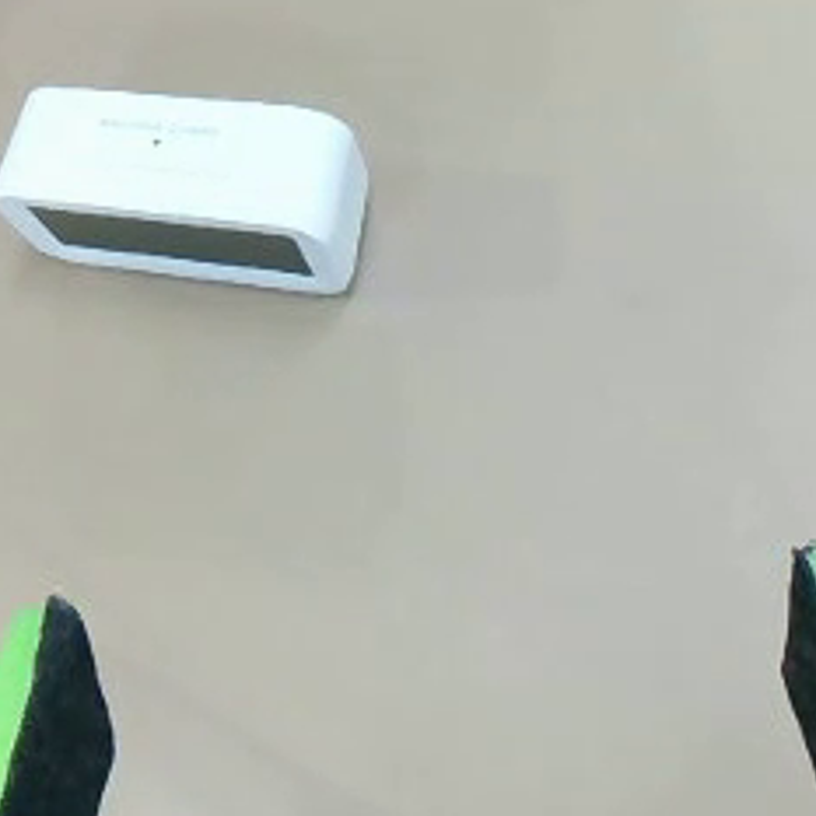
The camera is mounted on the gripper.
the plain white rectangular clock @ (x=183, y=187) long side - 13.9 centimeters
